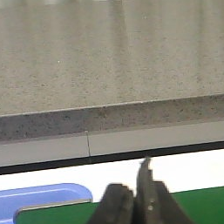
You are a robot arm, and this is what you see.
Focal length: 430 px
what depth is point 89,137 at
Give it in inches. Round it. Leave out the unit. 25
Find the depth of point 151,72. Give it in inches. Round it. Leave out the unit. 28
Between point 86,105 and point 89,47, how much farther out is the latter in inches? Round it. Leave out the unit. 10
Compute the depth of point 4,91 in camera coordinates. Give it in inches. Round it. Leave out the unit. 26
